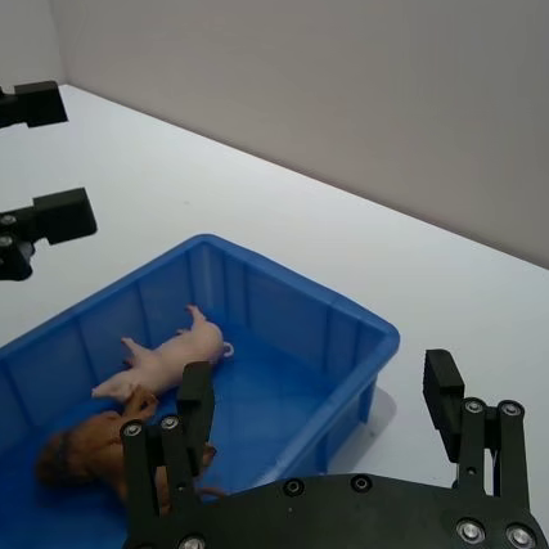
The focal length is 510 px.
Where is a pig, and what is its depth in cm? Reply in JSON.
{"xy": [156, 369], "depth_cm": 33.5}
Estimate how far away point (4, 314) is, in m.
0.420
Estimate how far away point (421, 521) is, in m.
0.103
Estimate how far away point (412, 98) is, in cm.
50.2
